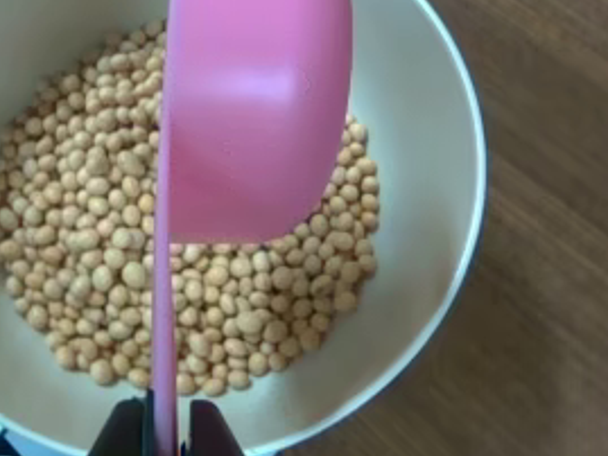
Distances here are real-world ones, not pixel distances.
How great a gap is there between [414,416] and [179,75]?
0.677 ft

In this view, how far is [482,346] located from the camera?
289mm

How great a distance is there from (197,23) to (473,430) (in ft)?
0.712

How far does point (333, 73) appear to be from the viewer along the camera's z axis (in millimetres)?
109

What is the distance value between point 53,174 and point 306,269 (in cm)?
9.0

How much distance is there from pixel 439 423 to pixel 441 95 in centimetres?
12.7

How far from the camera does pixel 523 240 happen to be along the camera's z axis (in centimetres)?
30.1

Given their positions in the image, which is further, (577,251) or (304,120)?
(577,251)

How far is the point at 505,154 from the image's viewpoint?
31.2 centimetres

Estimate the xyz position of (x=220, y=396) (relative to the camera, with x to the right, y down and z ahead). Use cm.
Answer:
(-2.7, 5.2, 23.0)

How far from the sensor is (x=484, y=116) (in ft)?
1.036

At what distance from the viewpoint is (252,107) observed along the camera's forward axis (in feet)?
0.343

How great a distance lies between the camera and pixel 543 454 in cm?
27.9

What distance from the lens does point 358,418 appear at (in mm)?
278

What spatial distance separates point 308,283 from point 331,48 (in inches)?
5.52

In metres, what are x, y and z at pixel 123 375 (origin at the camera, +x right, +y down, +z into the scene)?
(-0.057, 0.047, 0.228)

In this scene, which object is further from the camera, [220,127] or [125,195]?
[125,195]

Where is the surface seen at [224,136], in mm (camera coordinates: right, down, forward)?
(-12, -13, 106)

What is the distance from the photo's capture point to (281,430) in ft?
0.600

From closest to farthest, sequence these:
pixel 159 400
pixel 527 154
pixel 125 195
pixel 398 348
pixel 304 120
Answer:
1. pixel 159 400
2. pixel 304 120
3. pixel 398 348
4. pixel 125 195
5. pixel 527 154

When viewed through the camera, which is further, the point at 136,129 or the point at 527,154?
the point at 527,154

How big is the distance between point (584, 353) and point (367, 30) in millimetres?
146

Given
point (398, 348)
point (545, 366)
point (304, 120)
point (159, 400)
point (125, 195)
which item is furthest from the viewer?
point (545, 366)
